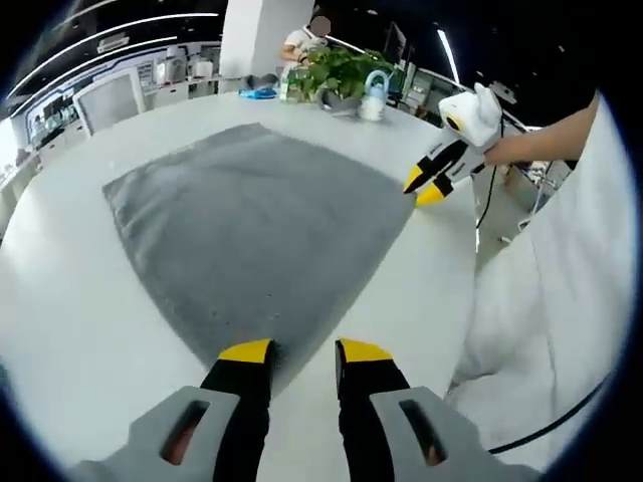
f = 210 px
From where the picture was taken, the surface at (196, 91) is about 276 centimeters away.
The grey rectangular terry towel at (247, 222) has a depth from the camera of 20 centimeters.
The camera sees the surface at (238, 78) at a depth of 239 centimeters.
The surface at (394, 234) and the grey rectangular terry towel at (247, 222) sit about 16 centimeters from each other.
The distance between the lens and the surface at (394, 234) is 23 centimeters.
The surface at (413, 207) is at a depth of 28 centimeters.
